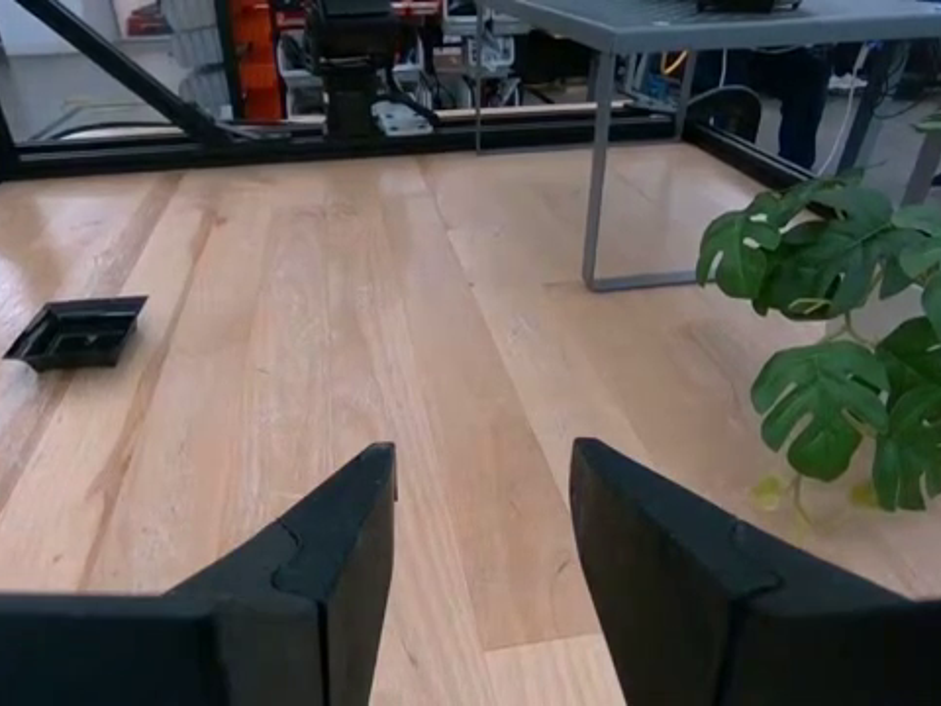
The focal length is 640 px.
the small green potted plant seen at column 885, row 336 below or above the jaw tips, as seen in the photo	above
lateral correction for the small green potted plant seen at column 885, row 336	right
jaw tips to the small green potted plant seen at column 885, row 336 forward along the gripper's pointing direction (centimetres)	13.6
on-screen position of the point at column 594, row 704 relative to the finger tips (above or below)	below
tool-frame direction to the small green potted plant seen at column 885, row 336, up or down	down
